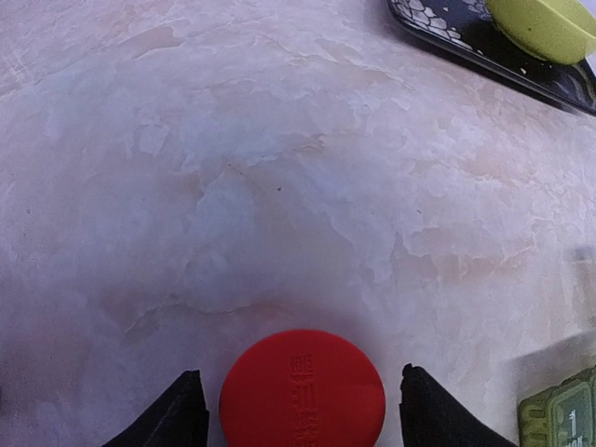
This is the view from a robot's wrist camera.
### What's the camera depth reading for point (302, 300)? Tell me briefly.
11.8 cm from the camera.

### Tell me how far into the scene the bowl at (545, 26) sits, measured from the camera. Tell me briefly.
About 14.6 cm.

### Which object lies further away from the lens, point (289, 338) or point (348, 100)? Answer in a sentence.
It would be point (348, 100).

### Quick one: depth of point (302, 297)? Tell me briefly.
Roughly 11.8 cm.

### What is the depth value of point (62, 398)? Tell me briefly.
9.2 cm or so.

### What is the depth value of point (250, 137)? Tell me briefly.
14.2 cm or so.

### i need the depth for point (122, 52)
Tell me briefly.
Estimated at 15.8 cm.

